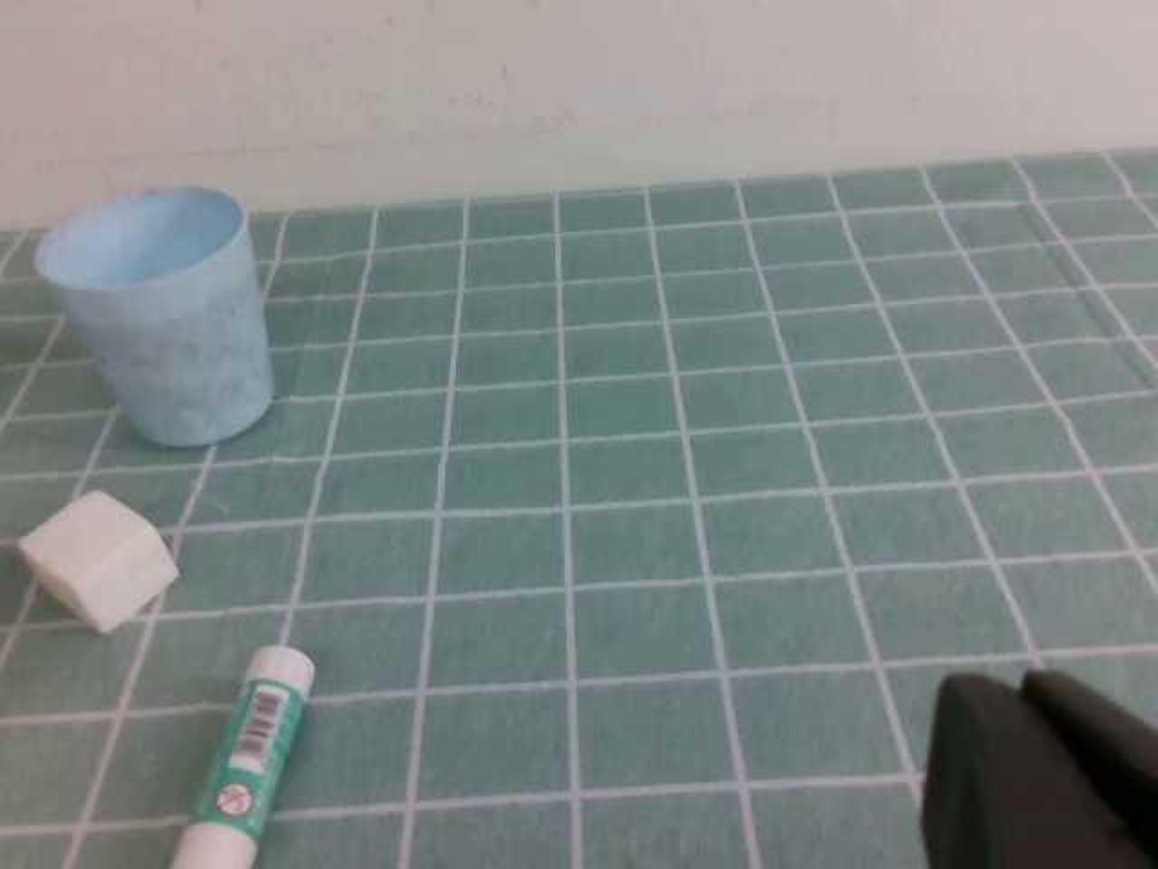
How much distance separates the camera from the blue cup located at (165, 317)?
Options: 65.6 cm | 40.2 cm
40.2 cm
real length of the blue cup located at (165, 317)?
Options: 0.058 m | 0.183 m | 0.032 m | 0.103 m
0.103 m
